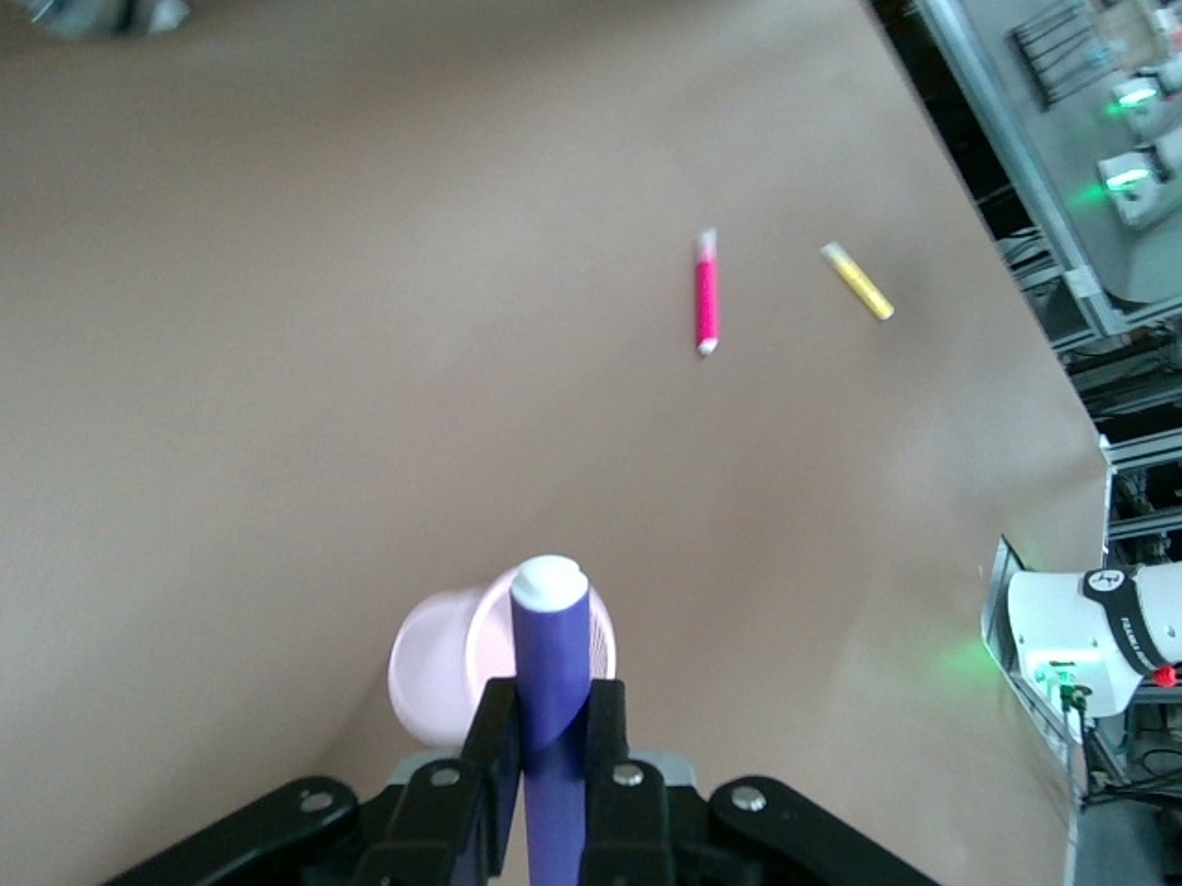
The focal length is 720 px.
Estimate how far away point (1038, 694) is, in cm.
74.5
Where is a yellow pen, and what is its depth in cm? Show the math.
Location: (846, 268)
Edges: (828, 246), (889, 317)
Apparent size = sqrt((889 - 828)^2 + (317 - 246)^2) = 94 px
Physical size: about 10.6 cm
Distance = focal length * physical size / apparent size = 720 * 10.6 / 94 = 81.2 cm
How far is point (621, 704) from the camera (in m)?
0.148
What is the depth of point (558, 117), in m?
0.569
